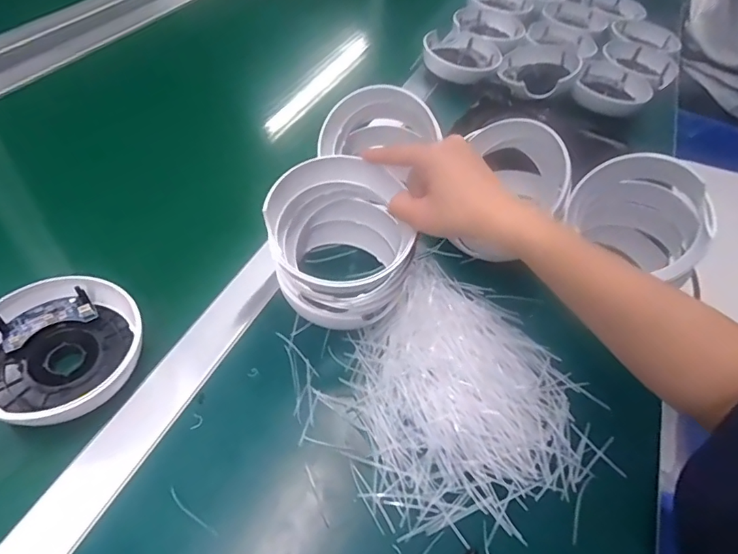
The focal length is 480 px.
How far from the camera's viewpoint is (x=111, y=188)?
1080mm

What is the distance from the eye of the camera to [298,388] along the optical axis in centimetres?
38.7

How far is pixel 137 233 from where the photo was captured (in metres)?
1.132

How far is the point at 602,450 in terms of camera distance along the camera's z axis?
1.277 feet

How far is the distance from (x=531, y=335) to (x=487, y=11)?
62.3 cm

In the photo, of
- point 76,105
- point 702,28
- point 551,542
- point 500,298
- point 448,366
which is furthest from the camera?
point 702,28

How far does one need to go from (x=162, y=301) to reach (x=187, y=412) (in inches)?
35.27

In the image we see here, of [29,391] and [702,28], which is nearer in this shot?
[29,391]

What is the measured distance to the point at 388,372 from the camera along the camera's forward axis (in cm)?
40.1

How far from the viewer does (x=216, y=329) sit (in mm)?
420

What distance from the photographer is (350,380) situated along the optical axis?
0.396m

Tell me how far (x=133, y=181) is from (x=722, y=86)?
4.499 feet

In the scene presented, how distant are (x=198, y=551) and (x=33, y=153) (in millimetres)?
965

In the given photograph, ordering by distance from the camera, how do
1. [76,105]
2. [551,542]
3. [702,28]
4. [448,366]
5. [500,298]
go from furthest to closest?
[702,28]
[76,105]
[500,298]
[448,366]
[551,542]

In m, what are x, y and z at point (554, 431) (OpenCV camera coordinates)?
(0.149, 0.124, 0.392)

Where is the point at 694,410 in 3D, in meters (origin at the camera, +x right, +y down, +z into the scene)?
(0.217, 0.089, 0.327)

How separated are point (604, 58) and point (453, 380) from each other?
64.2 centimetres

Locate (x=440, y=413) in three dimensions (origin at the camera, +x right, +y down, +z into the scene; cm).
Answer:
(5.6, 10.8, 38.4)

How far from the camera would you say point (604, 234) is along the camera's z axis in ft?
1.791

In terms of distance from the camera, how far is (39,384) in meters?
0.351

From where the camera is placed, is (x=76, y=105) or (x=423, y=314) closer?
(x=423, y=314)

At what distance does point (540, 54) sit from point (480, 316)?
0.530 metres

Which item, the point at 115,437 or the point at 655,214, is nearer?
the point at 115,437
